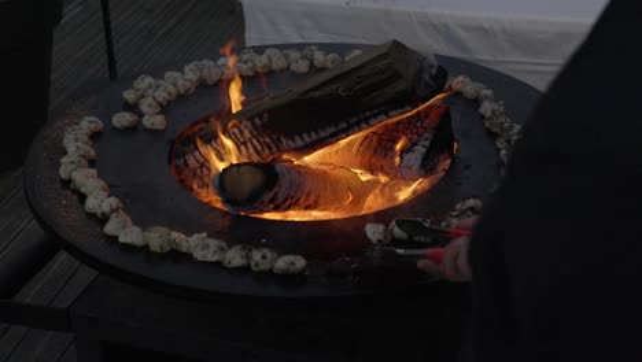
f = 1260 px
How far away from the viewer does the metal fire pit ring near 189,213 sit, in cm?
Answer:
238.1 cm
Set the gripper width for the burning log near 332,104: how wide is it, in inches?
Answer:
5.4 in
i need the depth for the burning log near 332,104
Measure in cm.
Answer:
252.5 cm
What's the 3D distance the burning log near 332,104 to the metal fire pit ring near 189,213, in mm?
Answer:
375 mm
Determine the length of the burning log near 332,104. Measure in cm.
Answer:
56.5 cm
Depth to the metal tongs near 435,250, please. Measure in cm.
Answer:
217.0 cm
